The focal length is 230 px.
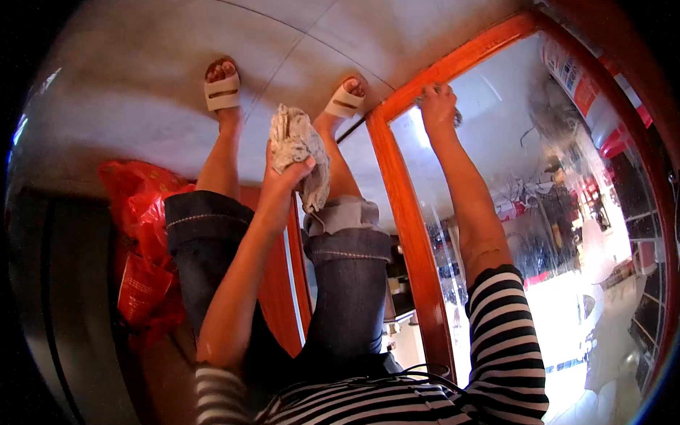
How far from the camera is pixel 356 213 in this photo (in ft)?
1.260

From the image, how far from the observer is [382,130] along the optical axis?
0.581 meters

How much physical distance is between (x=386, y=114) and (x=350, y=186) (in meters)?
0.258

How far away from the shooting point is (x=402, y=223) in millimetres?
511

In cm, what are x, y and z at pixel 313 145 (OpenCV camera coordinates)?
(-3.4, -8.6, 27.9)

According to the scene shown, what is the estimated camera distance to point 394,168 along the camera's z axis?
0.544 meters

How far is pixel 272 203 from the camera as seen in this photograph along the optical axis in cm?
26.6

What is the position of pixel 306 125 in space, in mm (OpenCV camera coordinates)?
(-42, -108, 263)

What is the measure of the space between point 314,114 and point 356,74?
6.83 inches

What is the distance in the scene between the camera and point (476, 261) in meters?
0.243

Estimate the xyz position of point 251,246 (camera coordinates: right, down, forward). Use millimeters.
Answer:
(-111, 42, 265)

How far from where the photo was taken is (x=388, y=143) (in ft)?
1.851

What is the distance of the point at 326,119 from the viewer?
1.815 ft

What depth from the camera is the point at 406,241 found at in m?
0.495
